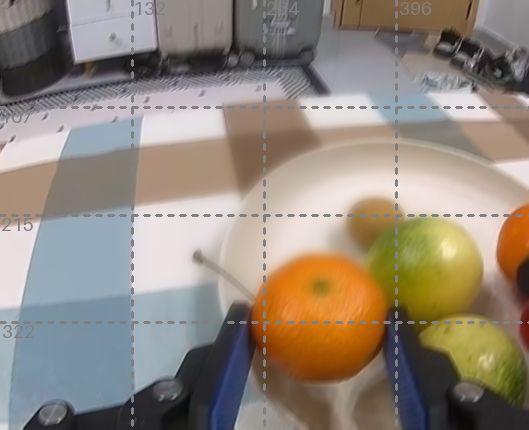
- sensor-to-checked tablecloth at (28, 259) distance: 230 millimeters
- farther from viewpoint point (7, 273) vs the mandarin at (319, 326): point (7, 273)
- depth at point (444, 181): 265 millimeters
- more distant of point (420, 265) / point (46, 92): point (46, 92)
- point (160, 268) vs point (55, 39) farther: point (55, 39)
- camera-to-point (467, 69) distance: 1798 millimeters
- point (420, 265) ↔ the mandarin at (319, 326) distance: 82 millimeters
